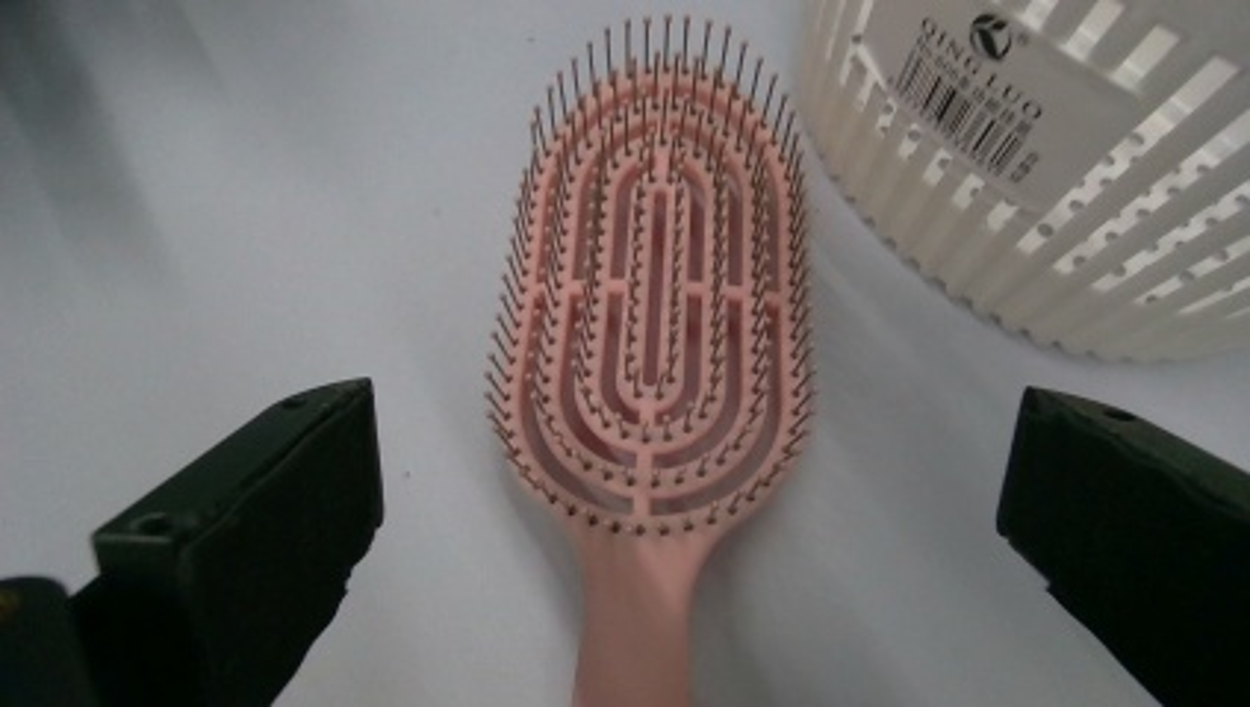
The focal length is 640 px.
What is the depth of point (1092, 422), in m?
0.076
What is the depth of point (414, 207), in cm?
17.9
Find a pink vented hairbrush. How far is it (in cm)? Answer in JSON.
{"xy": [650, 375], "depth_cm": 14.6}
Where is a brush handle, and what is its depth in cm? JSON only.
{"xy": [641, 575], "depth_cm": 12.2}
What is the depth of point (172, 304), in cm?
17.2
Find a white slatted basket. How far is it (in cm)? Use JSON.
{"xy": [1104, 269], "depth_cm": 12.1}
